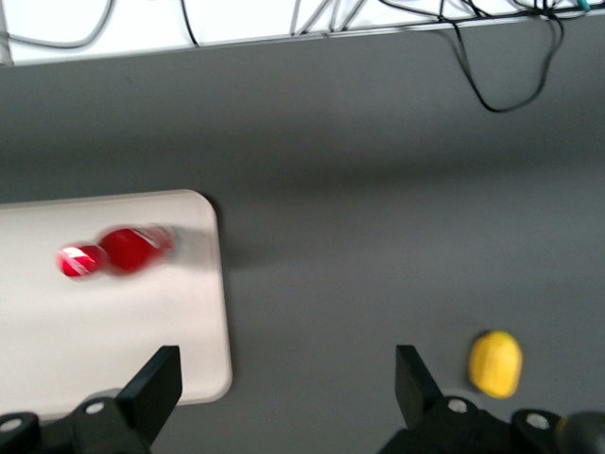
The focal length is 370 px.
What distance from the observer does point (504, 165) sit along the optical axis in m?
0.487

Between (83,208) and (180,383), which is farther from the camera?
(83,208)

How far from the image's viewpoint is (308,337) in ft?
1.559

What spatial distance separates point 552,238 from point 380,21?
0.374 m

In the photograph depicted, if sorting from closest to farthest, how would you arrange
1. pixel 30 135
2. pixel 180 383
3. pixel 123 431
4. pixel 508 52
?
pixel 123 431 < pixel 180 383 < pixel 30 135 < pixel 508 52

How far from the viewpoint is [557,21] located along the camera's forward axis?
48.7 centimetres

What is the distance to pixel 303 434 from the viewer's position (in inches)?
18.79

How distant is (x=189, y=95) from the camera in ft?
1.510

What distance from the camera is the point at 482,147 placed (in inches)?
19.08

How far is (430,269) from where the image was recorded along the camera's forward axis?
1.586 feet

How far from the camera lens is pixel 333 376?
478mm

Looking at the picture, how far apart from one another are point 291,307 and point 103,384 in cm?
25.8

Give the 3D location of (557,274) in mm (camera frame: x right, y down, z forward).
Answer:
(343, 65, 495)

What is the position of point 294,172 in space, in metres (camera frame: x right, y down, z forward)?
(-0.016, -0.071, 0.470)

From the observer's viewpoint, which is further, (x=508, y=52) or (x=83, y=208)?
(x=508, y=52)

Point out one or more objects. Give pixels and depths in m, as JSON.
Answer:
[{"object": "tray", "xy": [104, 340], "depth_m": 0.459}]

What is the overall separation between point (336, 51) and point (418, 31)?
113 millimetres

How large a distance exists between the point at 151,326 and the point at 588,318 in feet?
1.931
